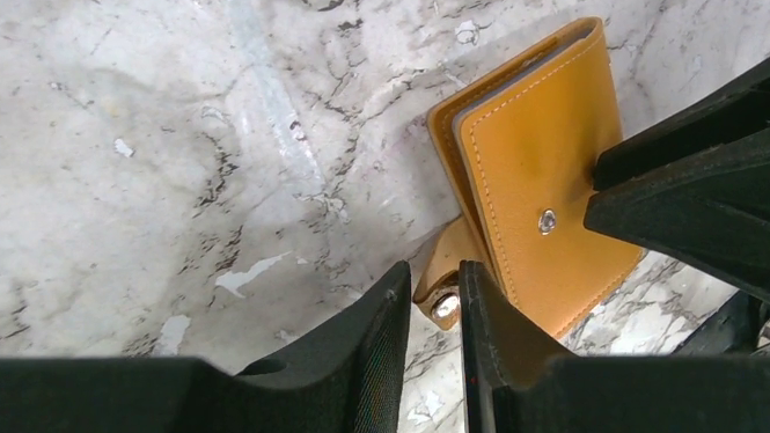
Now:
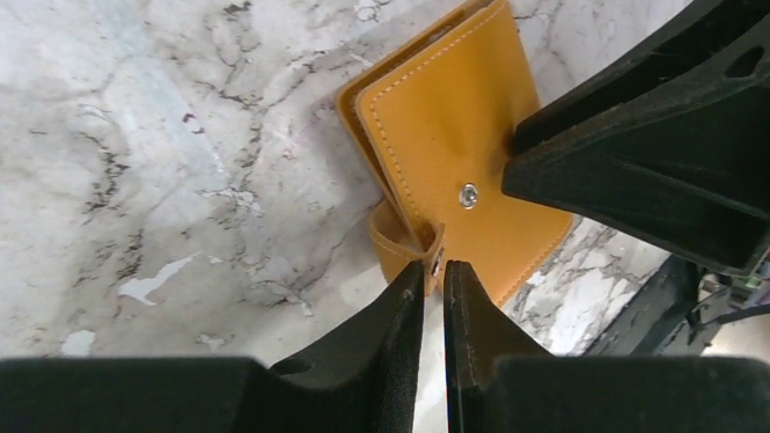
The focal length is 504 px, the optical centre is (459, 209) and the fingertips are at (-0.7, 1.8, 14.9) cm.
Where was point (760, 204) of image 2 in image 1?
out of view
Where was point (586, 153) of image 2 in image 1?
[679, 192]
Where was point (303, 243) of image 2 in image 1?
[382, 252]
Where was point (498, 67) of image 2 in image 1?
[589, 97]
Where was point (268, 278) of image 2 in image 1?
[346, 282]
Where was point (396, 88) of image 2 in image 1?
[495, 114]
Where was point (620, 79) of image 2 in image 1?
[714, 114]
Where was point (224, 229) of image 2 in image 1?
[312, 233]
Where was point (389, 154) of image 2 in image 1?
[481, 177]
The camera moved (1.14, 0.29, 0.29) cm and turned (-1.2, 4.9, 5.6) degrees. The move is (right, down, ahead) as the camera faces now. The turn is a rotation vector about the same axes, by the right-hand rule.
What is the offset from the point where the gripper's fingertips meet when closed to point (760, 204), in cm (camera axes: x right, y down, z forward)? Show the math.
Same point in image 1: out of view, so can't triangulate
Depth ≈ 13.7 cm
Right of the camera = (x - centre x) × depth / focal length = (760 - 459) × 13.7 / 504 = 8.2 cm
Down from the camera = (y - centre y) × depth / focal length = (204 - 209) × 13.7 / 504 = -0.1 cm
From the fingertips = (right, down, depth) - fingertips = (8.2, -0.1, 13.7) - (-0.7, 1.8, 14.9) = (8.9, -1.9, -1.2) cm
If I closed now, would that point be between the fingertips? no
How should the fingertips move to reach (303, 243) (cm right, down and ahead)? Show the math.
Same point in image 1: (382, 252)
Lens distortion: small
Corrected for the turn = (382, 252) rotated by (1.2, -4.9, -5.6) degrees = (342, 252)
Disparity in x = 342 - 303 = 39 px
Pixels from centre = 342 - 459 = -117 px
Depth = (focal length × move right - pixels from centre × move ahead) / disparity = (504 × 1.14 - (-117) × 0.29) / 39 = (574.56 - (-33.93)) / 39 = 608.49 / 39 = 15.6 cm
Right of the camera = (x - centre x) × depth / focal length = (303 - 459) × 15.6 / 504 = -4.8 cm
Down from the camera = (y - centre y) × depth / focal length = (243 - 209) × 15.6 / 504 = 1.1 cm
From the fingertips = (right, down, depth) - fingertips = (-4.8, 1.1, 15.6) - (-0.7, 1.8, 14.9) = (-4.1, -0.7, 0.7) cm
If I closed now, would that point be between the fingertips? maybe
